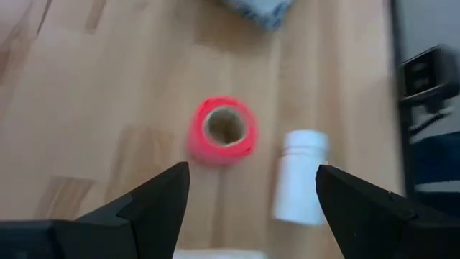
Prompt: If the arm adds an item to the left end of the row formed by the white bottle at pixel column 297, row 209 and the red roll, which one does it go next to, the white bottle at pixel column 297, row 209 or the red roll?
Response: the red roll

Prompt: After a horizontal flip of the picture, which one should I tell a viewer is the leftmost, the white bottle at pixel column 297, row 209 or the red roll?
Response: the white bottle

